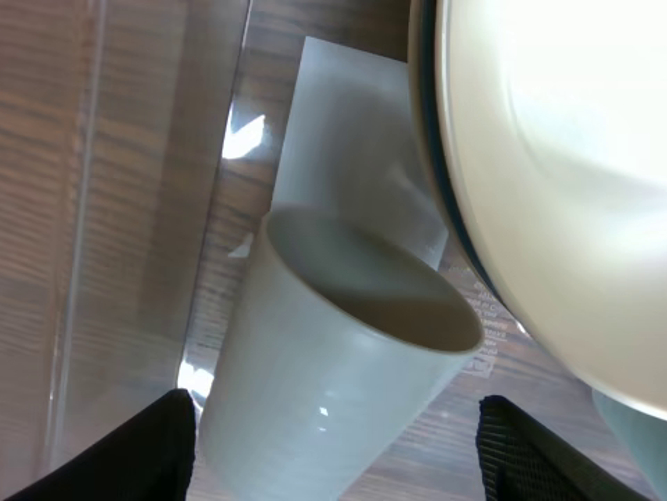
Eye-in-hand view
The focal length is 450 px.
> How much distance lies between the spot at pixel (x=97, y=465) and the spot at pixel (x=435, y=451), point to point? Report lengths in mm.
around 184mm
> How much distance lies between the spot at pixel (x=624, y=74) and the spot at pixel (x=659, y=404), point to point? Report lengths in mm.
around 103mm
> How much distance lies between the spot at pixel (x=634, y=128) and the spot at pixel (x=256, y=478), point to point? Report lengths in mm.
around 165mm
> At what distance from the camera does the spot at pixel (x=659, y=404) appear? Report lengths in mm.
around 95mm
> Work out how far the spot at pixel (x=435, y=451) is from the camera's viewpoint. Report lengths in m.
around 0.214m
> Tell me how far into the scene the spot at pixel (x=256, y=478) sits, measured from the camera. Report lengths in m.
around 0.137m
